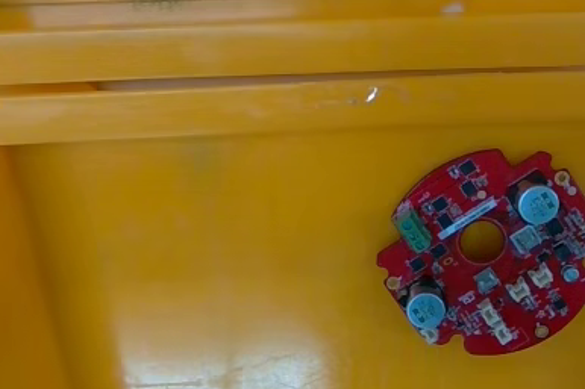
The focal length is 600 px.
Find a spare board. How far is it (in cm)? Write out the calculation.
Position in the image: (491, 252)
Endpoints: (403, 313), (582, 193)
Apparent size = sqrt((582 - 403)^2 + (313 - 193)^2) = 216 px
True size: about 9.0 cm
Depth = focal length * true size / apparent size = 600 * 9.0 / 216 = 25.0 cm
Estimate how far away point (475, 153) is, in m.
0.246
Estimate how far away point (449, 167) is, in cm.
24.8
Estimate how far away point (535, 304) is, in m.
0.259
